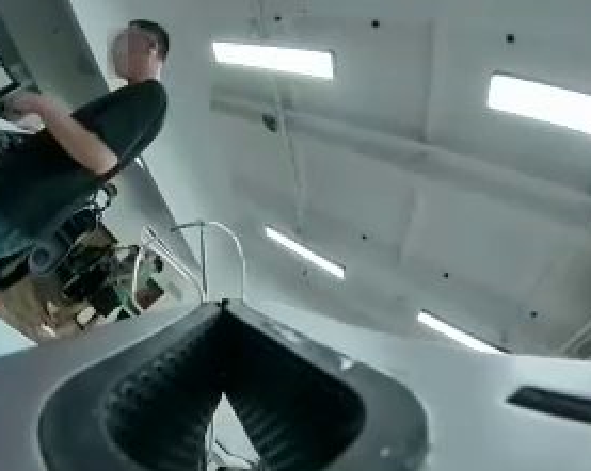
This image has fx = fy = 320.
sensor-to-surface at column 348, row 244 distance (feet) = 15
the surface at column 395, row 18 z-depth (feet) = 7
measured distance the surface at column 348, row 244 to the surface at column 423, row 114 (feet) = 7
